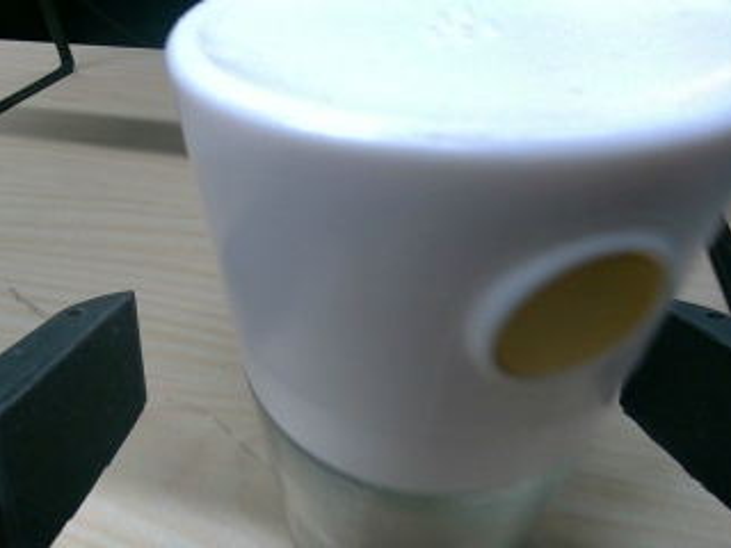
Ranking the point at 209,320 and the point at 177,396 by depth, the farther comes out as the point at 209,320.
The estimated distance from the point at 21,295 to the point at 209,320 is 3 in.
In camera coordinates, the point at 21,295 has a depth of 7 in.
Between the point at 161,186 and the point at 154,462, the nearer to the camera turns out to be the point at 154,462.
